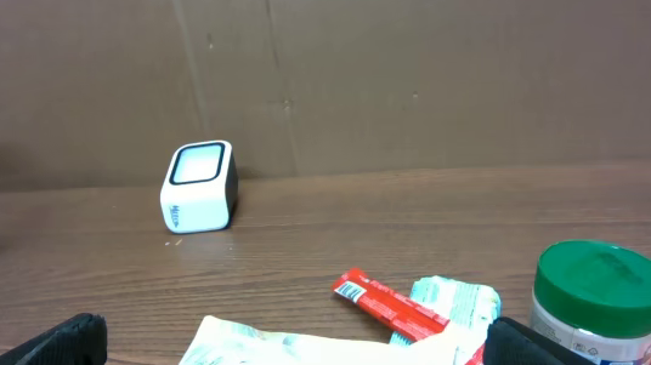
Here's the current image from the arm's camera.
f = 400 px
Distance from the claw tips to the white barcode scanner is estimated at 0.446 meters.
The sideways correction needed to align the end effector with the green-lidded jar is 0.166 meters right.
